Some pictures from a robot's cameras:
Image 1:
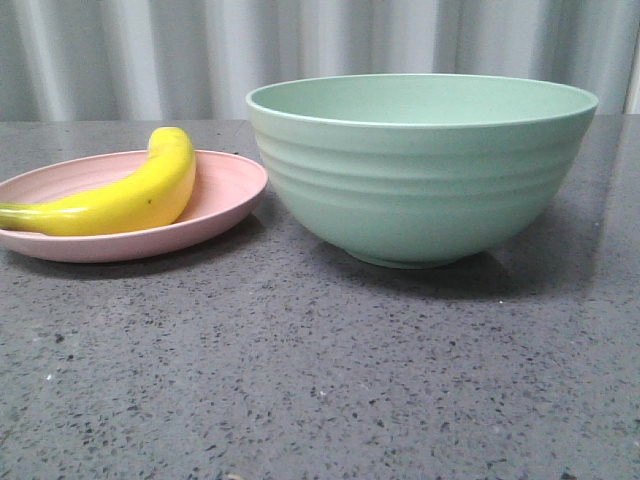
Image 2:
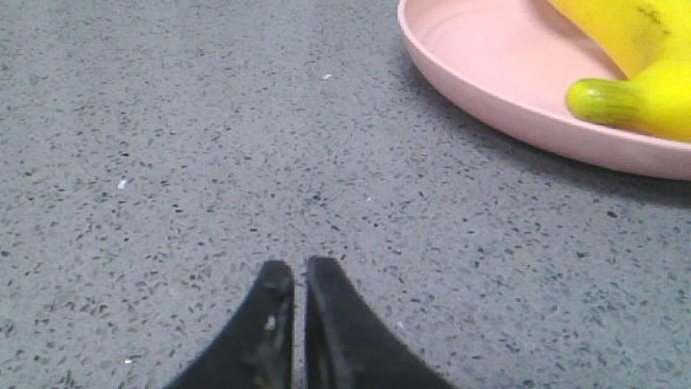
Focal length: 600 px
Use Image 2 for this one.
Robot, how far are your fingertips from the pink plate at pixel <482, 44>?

around 252 millimetres

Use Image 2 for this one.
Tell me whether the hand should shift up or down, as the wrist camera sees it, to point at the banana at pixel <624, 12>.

up

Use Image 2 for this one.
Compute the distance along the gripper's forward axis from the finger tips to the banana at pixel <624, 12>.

around 191 millimetres

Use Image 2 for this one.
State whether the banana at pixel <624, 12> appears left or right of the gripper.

right

